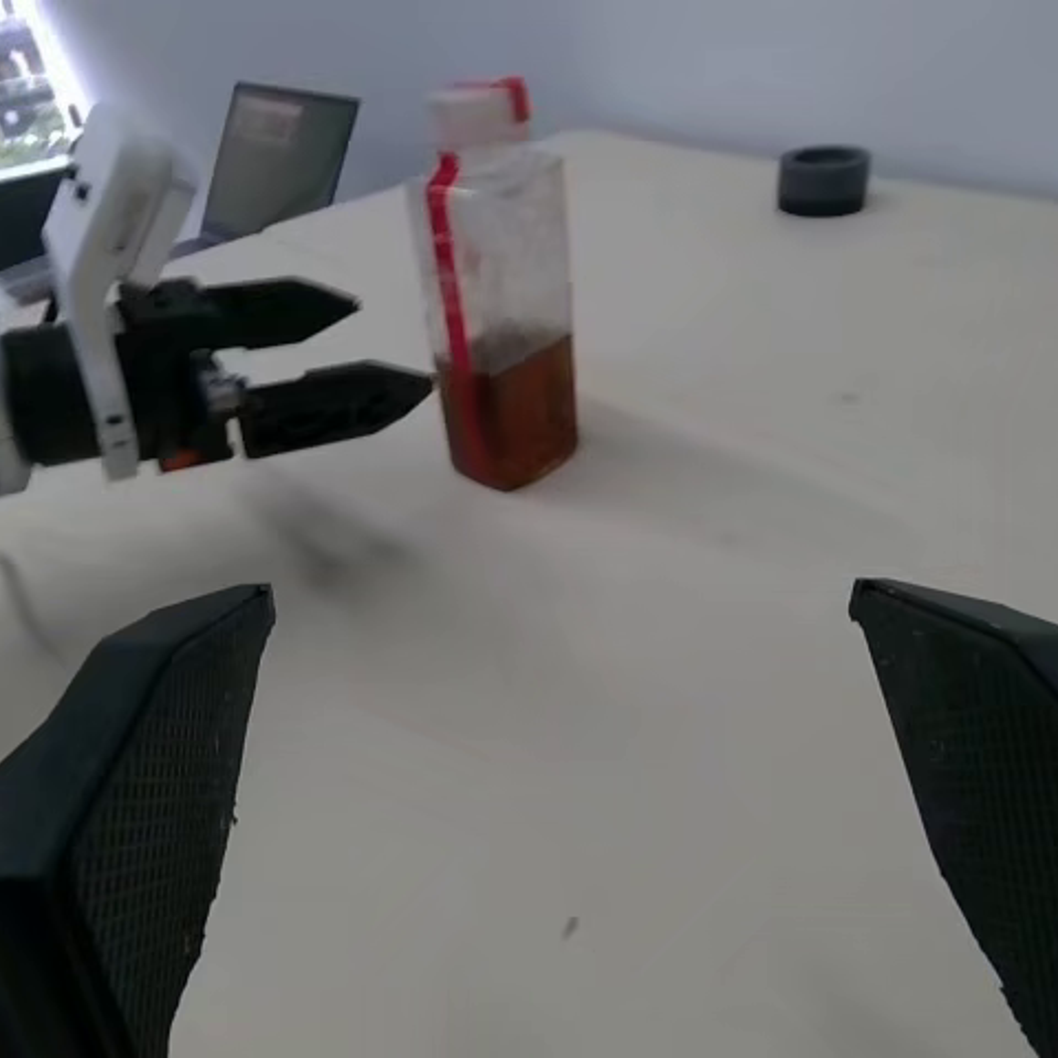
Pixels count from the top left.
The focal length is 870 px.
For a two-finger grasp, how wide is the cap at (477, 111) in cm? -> 2.2cm.
